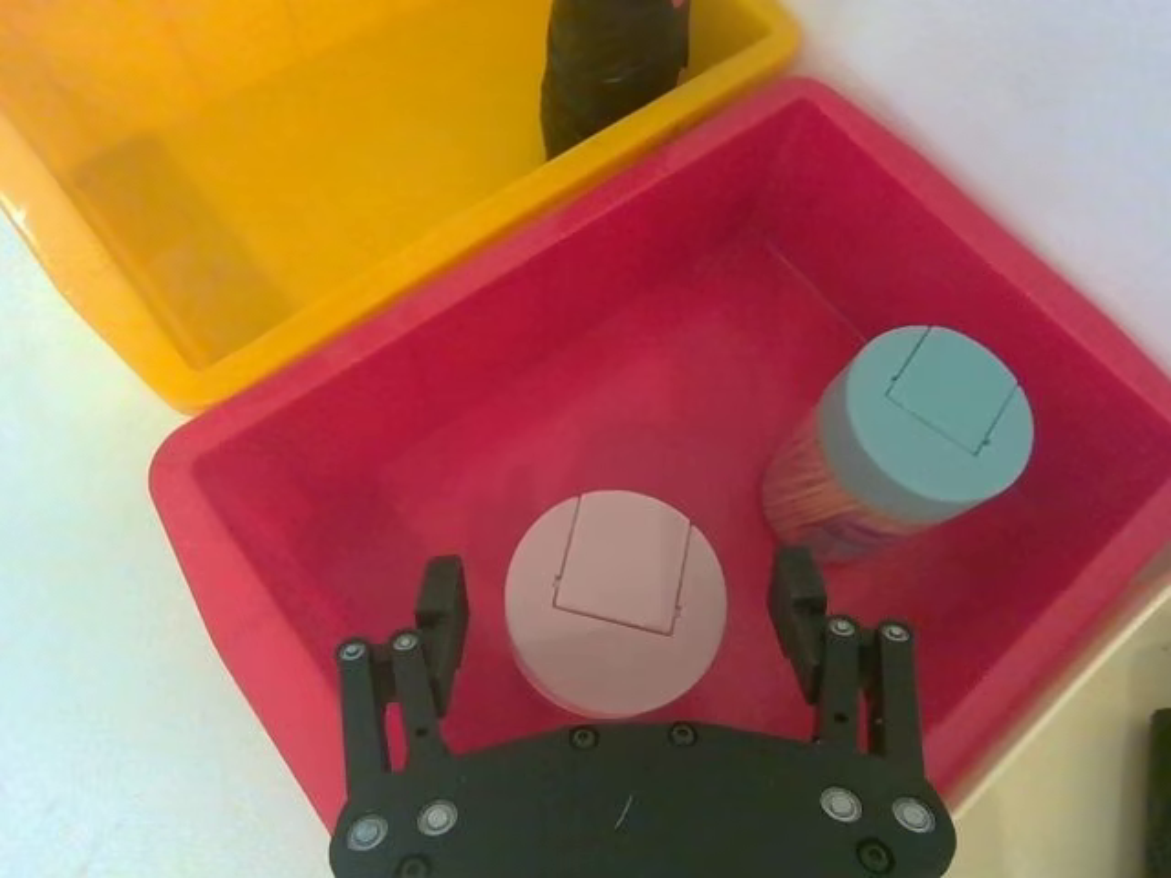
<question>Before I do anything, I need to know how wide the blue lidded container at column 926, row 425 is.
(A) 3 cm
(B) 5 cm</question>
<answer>(B)</answer>
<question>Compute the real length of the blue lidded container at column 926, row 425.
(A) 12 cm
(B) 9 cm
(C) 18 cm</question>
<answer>(B)</answer>
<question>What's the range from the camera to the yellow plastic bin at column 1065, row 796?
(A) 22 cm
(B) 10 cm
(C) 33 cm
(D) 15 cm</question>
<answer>(A)</answer>
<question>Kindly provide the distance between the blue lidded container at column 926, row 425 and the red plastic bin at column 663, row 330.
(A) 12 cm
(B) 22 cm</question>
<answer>(A)</answer>
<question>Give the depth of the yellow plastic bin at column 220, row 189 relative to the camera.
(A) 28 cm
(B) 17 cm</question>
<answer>(A)</answer>
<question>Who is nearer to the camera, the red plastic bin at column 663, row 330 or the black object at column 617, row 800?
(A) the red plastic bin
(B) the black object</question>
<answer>(B)</answer>
